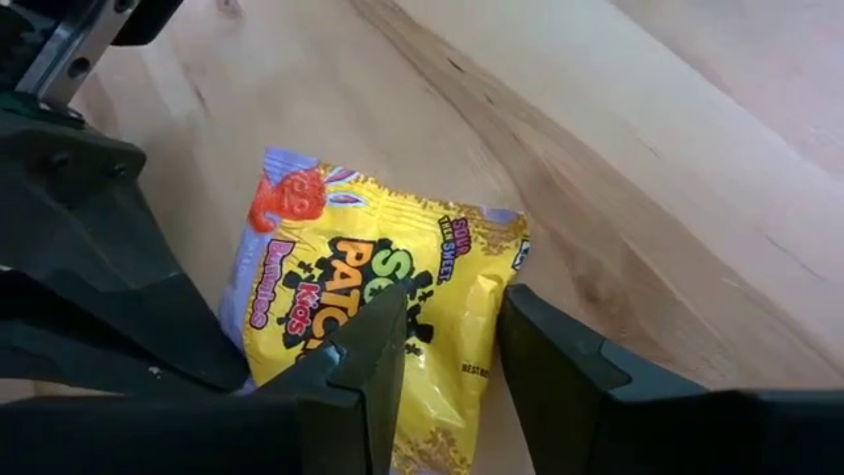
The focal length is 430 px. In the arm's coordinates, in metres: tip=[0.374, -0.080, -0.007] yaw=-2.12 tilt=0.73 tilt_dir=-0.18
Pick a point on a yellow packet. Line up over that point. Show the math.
Yellow packet: pixel (451, 306)
Spot straight below the gripper: (460, 308)
Offset right in the picture ≈ -0.001 m
Offset up in the picture ≈ 0.000 m
Picture right, in the arm's axes = (cos(yaw), sin(yaw)) = (cos(-2.12), sin(-2.12)) = (-0.522, -0.853)
Picture up, in the arm's axes = (-sin(yaw), cos(yaw)) = (0.853, -0.522)
Move = offset right × picture right + offset up × picture up = -0.001 × (-0.522, -0.853) + 0.000 × (0.853, -0.522) = (0.001, 0.001) m
Goal = tip + move = (0.374, -0.080) + (0.001, 0.001) = (0.375, -0.079) m
Distance to move = √(0.001² + 0.001²) = 0.001 m
Lined up to begin with (within 0.02 m)? 0.001 < 0.02, so yes
